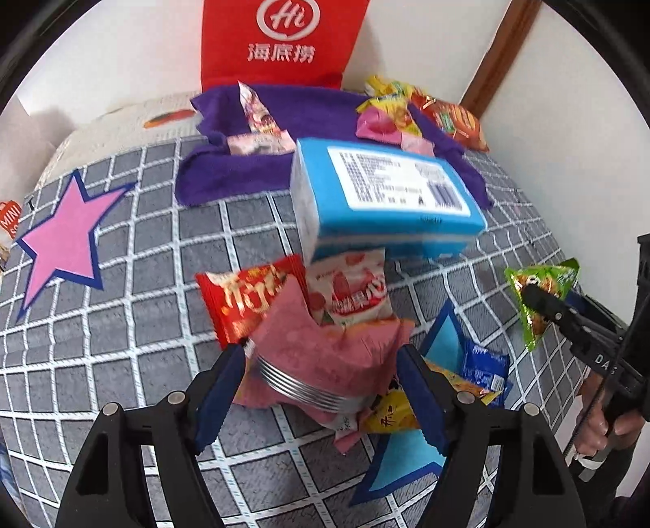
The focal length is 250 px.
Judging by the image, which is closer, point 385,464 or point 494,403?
point 385,464

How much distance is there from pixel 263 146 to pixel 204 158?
0.216 ft

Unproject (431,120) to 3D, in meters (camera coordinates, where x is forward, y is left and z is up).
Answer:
(0.332, -0.192, 0.279)

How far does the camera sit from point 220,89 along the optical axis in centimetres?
24.1

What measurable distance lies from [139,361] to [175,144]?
0.779 ft

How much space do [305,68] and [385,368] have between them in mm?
400

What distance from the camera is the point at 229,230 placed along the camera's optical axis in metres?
0.186

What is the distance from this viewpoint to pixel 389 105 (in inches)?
10.44

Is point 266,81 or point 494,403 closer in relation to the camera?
point 494,403

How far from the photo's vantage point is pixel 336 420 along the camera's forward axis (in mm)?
116

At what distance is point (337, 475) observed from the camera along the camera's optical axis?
0.116 m

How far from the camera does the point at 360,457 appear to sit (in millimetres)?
125

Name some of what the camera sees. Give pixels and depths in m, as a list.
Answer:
- pink packet [325, 358]: 0.110 m

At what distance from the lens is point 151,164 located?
0.655ft

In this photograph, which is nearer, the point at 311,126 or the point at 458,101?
the point at 311,126

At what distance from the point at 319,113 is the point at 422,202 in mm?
246

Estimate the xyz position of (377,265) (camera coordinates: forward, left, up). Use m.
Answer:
(0.170, -0.039, 0.012)

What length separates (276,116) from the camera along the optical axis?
10.93 inches
